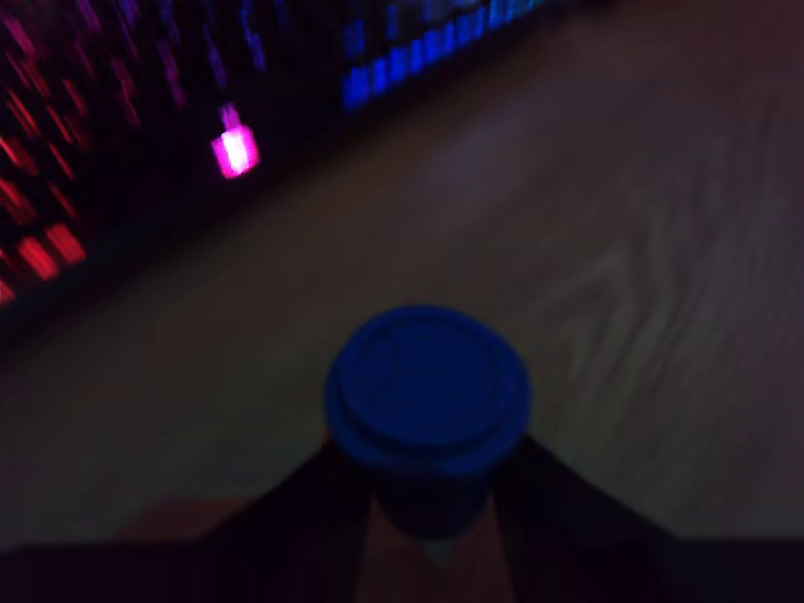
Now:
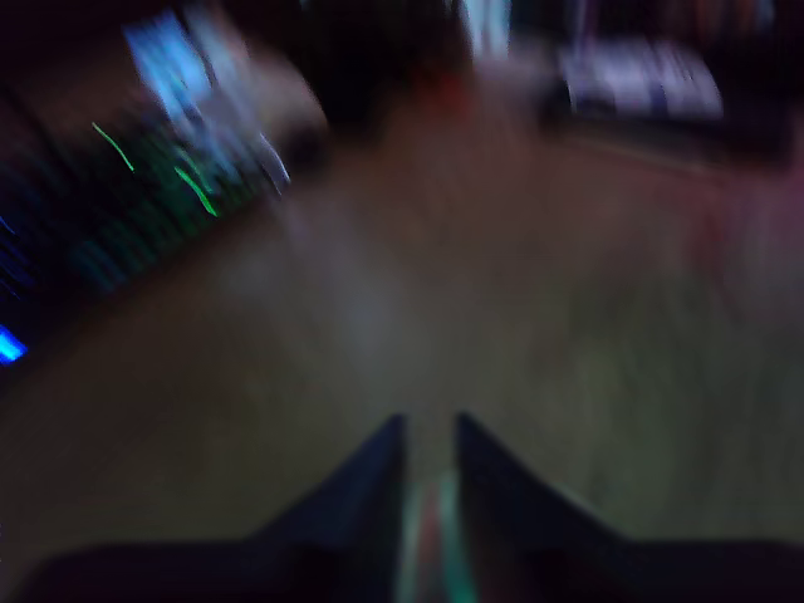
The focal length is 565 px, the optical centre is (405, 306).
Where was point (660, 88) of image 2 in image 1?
out of view
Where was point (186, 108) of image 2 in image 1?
out of view
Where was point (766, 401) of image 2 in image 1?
out of view
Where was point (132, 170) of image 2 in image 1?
out of view
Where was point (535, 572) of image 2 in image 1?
on the gripper
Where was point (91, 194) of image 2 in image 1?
out of view
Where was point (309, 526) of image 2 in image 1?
on the gripper
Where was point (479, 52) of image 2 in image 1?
out of view
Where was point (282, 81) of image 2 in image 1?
out of view
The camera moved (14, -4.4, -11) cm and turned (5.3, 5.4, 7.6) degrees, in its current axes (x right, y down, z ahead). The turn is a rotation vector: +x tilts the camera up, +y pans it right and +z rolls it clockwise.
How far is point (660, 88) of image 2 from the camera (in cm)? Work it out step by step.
Same point in image 1: out of view, so can't triangulate
Depth by eye ~ 52.9 cm
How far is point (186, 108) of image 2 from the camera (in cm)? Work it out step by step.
Same point in image 1: out of view, so can't triangulate
Depth by eye ~ 49.7 cm
